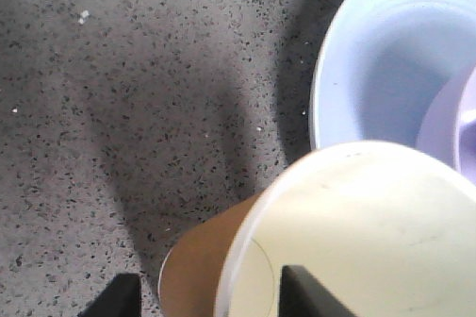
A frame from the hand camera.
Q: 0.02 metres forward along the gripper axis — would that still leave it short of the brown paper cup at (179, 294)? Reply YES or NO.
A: YES.
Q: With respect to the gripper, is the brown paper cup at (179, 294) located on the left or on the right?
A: Left, as far as I can tell.
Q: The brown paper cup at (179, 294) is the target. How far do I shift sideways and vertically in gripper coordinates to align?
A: Go 0.011 metres left and 0.023 metres down.
